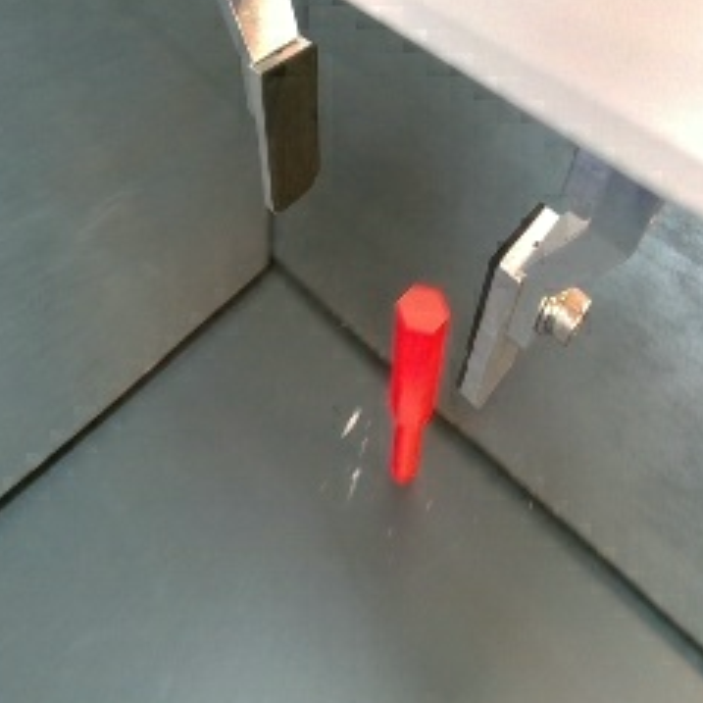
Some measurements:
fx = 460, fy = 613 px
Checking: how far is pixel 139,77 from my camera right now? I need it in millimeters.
Approximately 302 millimeters.
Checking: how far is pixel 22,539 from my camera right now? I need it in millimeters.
Approximately 251 millimeters.
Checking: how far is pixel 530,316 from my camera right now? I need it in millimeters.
Approximately 108 millimeters.
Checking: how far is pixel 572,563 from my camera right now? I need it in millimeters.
Approximately 245 millimeters.
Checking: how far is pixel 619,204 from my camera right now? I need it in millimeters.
Approximately 87 millimeters.
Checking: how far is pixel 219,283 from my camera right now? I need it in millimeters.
Approximately 333 millimeters.
